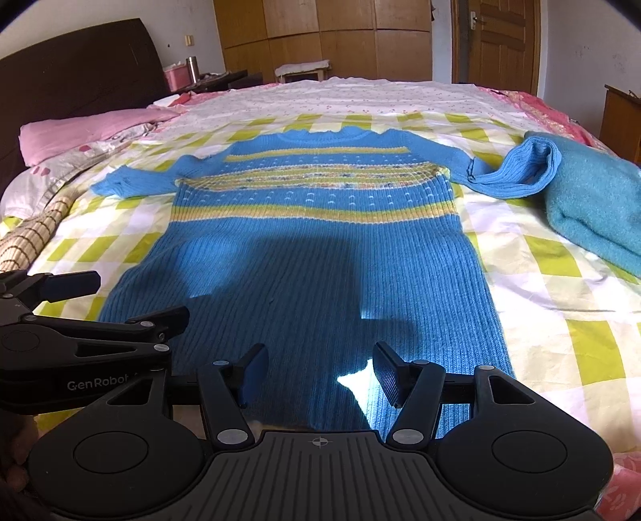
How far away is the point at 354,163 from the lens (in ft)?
1.23

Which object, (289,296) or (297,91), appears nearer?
(289,296)

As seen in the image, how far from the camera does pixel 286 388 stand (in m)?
0.17

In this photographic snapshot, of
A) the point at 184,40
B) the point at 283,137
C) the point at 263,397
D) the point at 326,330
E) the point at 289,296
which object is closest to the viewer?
the point at 263,397

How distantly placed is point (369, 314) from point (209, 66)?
8.379 ft

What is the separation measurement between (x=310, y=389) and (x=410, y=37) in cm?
246.3

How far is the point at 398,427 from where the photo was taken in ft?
0.20

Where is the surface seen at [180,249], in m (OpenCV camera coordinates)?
(-0.137, -0.026, 0.271)

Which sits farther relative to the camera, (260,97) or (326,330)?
(260,97)

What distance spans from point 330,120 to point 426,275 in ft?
1.50

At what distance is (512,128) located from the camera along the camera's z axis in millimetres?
505

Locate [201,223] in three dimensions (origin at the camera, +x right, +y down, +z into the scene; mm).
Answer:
(-134, -60, 314)

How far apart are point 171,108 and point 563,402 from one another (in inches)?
59.60

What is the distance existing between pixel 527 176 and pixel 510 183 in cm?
4.3

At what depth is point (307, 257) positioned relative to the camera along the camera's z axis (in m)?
0.26

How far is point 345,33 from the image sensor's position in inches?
66.81

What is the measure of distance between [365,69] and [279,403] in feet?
7.97

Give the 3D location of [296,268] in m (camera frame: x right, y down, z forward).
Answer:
(-0.020, -0.007, 0.249)

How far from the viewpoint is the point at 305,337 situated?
0.655ft

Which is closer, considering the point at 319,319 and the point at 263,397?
the point at 263,397

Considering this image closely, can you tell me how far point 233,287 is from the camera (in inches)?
9.48

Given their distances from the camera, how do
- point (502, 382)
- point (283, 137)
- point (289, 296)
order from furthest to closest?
point (283, 137), point (289, 296), point (502, 382)

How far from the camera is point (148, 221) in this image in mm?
355
